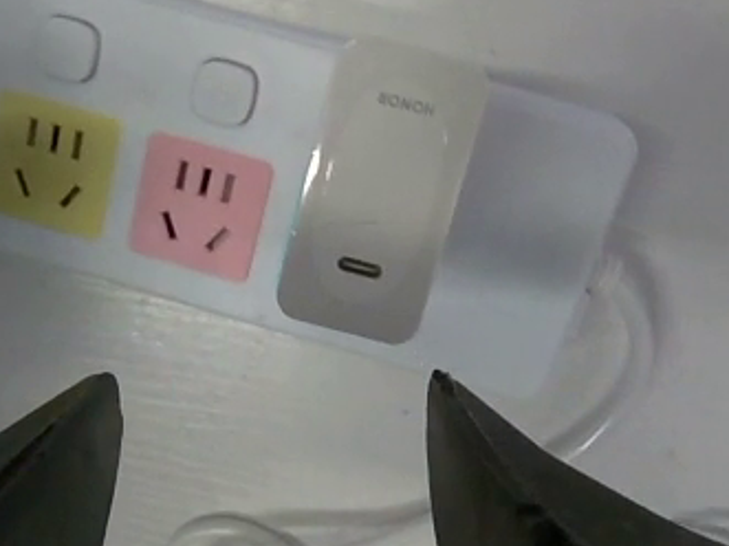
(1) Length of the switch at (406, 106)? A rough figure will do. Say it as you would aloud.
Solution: five centimetres
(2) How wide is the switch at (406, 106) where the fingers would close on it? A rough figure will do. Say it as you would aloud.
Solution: three centimetres
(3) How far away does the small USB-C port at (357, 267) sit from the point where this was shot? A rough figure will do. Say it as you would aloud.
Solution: seventeen centimetres
